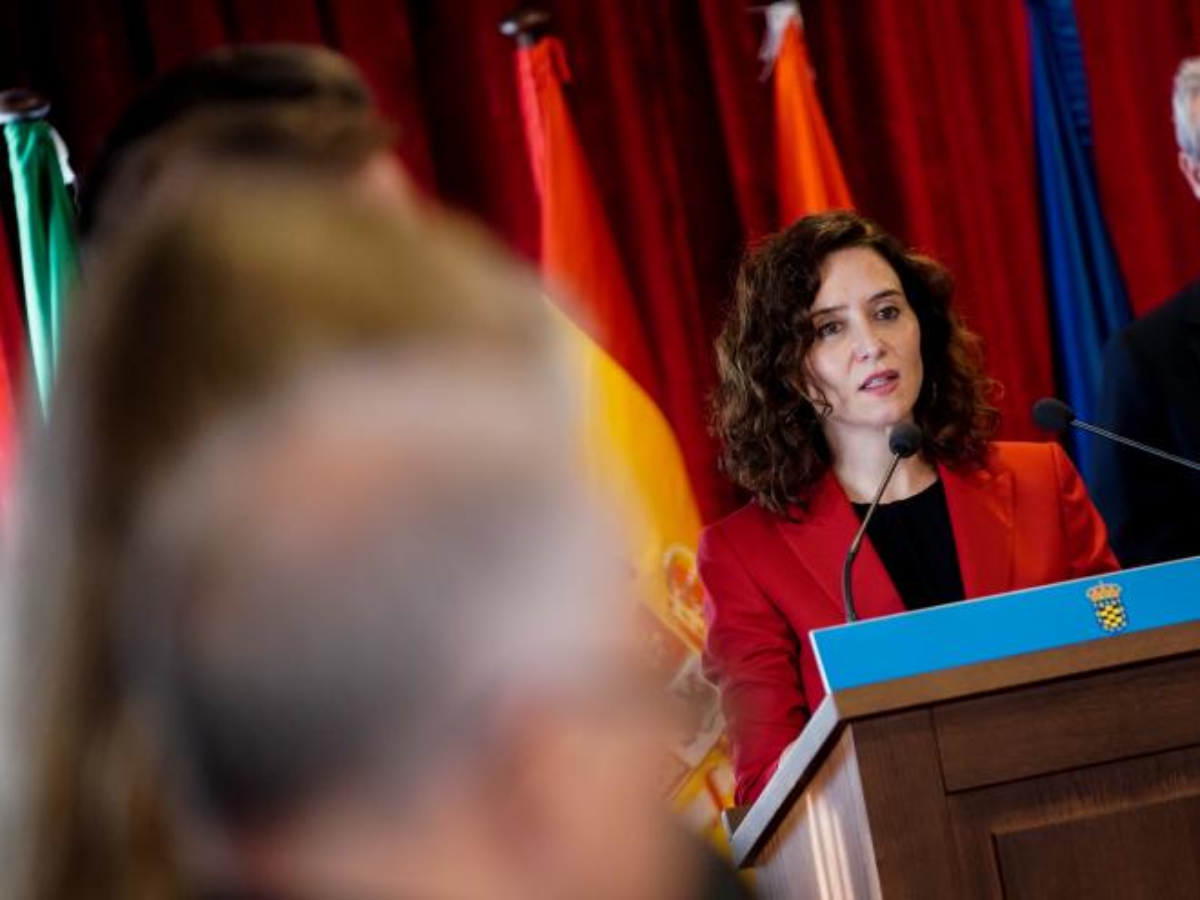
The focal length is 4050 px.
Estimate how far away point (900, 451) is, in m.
6.273
